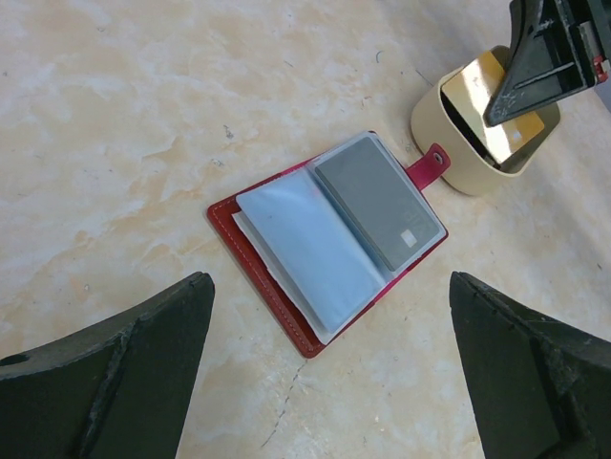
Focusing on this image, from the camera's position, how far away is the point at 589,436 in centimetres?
6.6

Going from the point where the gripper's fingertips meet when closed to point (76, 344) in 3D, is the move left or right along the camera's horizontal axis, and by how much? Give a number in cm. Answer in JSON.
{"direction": "left", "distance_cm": 5.5}

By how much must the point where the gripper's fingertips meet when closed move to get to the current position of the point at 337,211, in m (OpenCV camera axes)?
(0.012, -0.031, 0.119)

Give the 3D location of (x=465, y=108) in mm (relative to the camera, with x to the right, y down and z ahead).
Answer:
(135, -102, 340)

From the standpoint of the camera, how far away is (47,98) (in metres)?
0.228

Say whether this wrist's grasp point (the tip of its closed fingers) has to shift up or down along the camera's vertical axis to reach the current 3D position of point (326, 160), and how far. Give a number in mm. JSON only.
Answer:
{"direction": "up", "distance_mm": 66}

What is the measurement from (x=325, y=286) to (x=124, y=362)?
157 mm

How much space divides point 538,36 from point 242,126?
258mm

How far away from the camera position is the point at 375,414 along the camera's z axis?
0.772ft

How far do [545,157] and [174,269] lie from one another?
0.417m

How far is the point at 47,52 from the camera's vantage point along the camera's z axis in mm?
239

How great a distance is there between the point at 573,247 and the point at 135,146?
40.3cm

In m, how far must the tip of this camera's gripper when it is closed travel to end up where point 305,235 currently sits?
0.100

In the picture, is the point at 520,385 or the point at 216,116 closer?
the point at 520,385

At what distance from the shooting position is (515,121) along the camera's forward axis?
0.348 meters

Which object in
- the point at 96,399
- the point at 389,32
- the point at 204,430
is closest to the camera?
the point at 96,399

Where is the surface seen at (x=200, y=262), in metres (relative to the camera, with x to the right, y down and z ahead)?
(-0.057, 0.018, 0.228)

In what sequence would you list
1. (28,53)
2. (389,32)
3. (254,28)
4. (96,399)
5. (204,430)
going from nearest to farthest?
1. (96,399)
2. (204,430)
3. (28,53)
4. (254,28)
5. (389,32)

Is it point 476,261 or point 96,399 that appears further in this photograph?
point 476,261

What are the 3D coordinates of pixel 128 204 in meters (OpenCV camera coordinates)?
(-0.094, -0.013, 0.224)

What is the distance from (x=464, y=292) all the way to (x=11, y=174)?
212mm

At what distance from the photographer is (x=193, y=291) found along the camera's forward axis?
5.13 inches

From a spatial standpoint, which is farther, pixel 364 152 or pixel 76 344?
pixel 364 152

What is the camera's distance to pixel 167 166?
243 mm

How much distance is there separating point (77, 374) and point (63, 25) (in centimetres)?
25.3

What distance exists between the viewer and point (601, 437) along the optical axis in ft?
0.207

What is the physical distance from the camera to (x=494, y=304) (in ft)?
0.355
